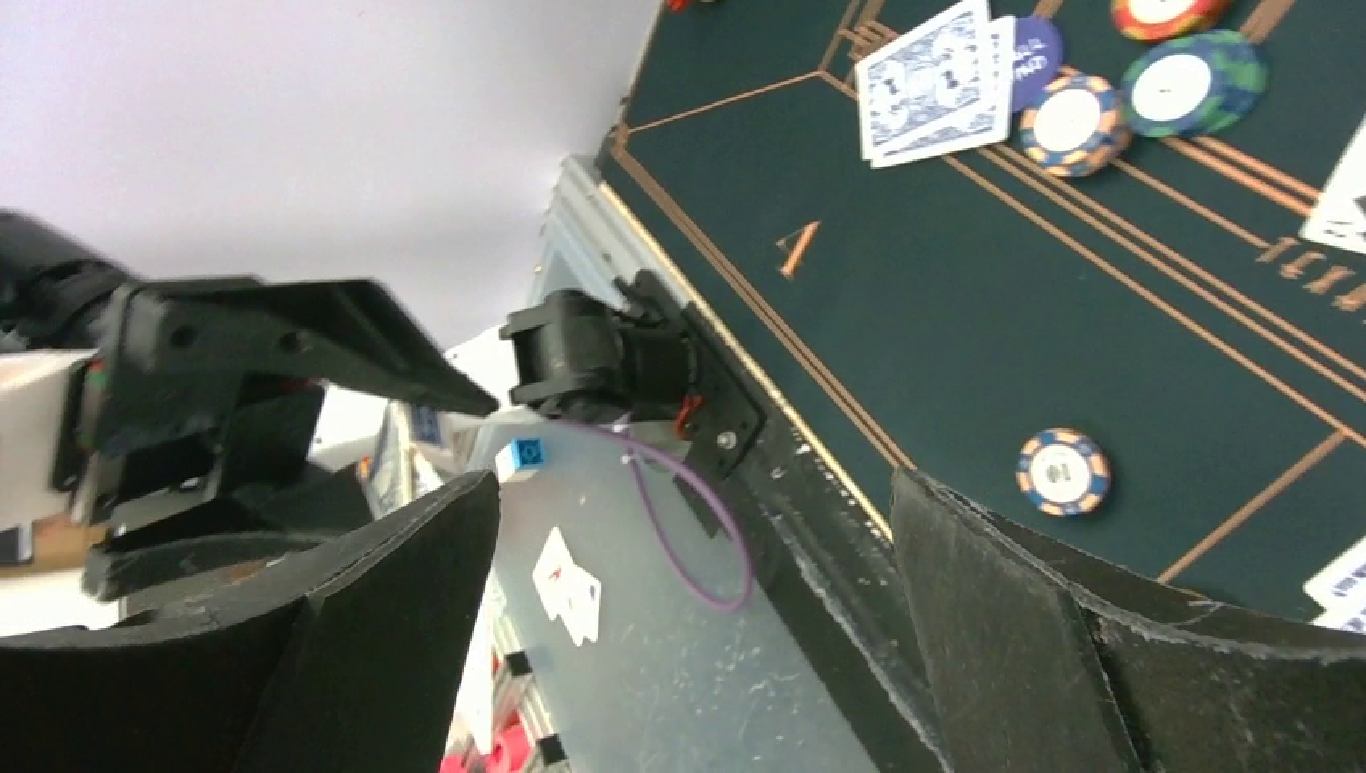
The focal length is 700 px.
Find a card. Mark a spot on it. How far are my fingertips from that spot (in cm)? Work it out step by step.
Where the fingertips would meet: pixel (686, 520), depth ~ 14.8 cm
Card: pixel (917, 76), depth ~ 40.2 cm
Ahead = object depth - fingertip depth = 40.2 - 14.8 = 25.4 cm
Right of the fingertips ~ 13.0 cm
Down from the fingertips ~ -21.1 cm
Straight-line distance = sqrt(ahead**2 + right**2 + down**2) = sqrt(25.4**2 + 13.0**2 + (-21.1)**2) = 35.5 cm
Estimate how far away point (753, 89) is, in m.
0.515
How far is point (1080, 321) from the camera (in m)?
0.339
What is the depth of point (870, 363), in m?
0.438
